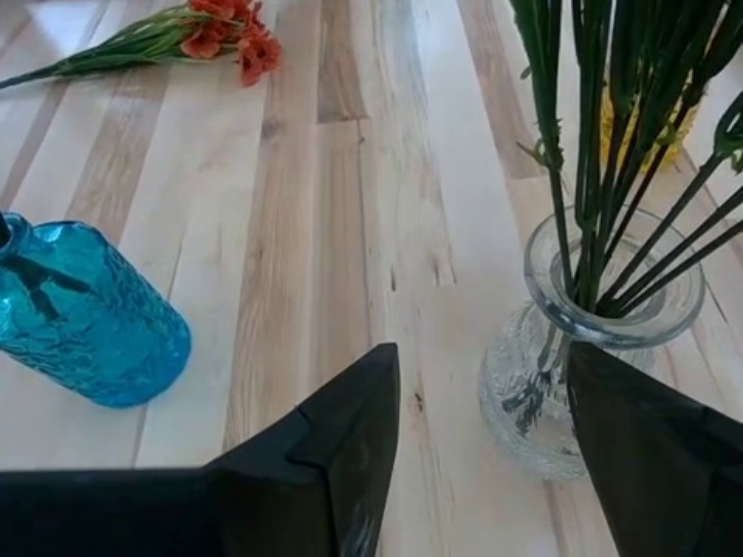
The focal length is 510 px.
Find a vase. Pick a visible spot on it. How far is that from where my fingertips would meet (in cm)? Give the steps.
Where the fingertips would meet: pixel (488, 369), depth ≈ 10.9 cm
Vase: pixel (56, 302), depth ≈ 20.6 cm
Forward = object depth - fingertip depth = 20.6 - 10.9 = 9.7 cm
Right of the fingertips ≈ -16.9 cm
Down from the fingertips ≈ -1.1 cm
Straight-line distance = sqrt(forward^2 + right^2 + down^2) = sqrt(9.7^2 + (-16.9)^2 + (-1.1)^2) = 19.5 cm
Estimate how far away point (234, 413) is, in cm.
26.5
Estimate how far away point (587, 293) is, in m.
0.15
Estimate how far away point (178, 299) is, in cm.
30.8
